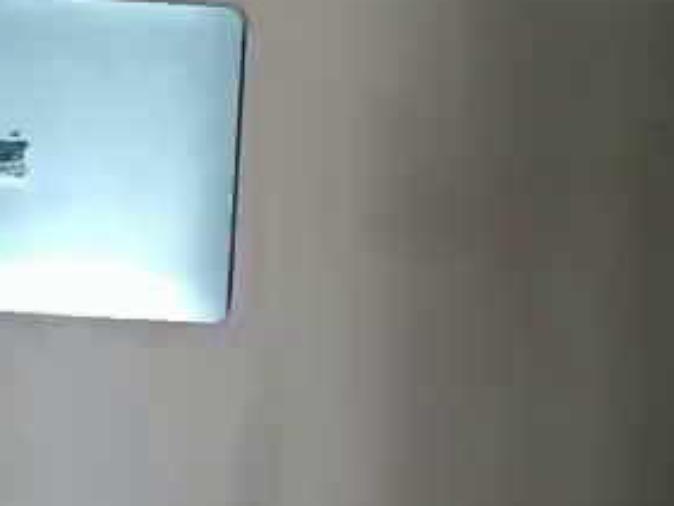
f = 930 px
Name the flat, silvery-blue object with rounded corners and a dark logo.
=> A laptop
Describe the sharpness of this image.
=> The image is soft and blurry, with little fine detail and blocky compression.
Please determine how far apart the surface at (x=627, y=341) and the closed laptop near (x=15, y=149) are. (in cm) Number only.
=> 44.1
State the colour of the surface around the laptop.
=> The surface is a dull greyish brown.
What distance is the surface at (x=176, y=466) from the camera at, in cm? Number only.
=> 63.8
